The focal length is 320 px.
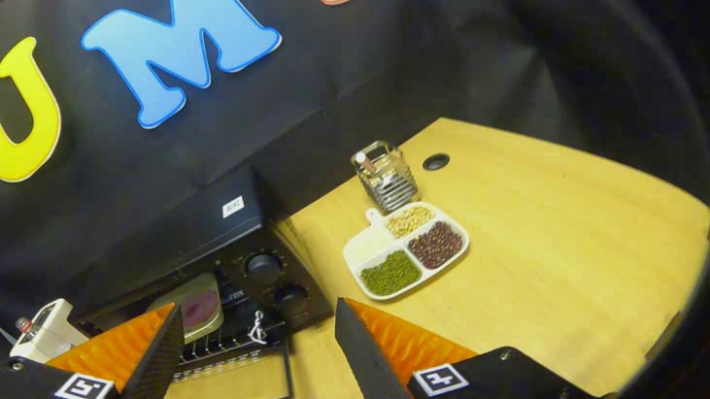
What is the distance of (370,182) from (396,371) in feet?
1.354

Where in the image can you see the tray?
(195, 305)

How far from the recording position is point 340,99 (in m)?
0.561

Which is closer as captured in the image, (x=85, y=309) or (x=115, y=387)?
(x=115, y=387)

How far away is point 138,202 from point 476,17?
89.2cm

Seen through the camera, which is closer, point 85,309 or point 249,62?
point 85,309

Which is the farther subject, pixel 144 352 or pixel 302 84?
pixel 302 84

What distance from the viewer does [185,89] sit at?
1.449ft

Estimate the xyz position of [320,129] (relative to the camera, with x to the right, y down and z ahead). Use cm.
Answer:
(-6.2, -14.9, 56.9)

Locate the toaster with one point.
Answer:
[43, 327]

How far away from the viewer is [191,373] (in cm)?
32.0

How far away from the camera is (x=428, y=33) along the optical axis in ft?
1.907

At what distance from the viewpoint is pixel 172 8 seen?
0.370 m

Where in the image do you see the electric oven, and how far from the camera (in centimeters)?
(210, 249), 29.0 centimeters

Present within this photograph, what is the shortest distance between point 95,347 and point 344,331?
0.109m

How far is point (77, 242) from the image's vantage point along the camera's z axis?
473 millimetres

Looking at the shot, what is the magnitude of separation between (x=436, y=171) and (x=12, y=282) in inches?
43.55

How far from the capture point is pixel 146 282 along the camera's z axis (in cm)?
28.1

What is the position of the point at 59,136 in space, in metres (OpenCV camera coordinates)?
(-0.538, -0.131, 0.369)

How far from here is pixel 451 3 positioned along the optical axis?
1.822ft
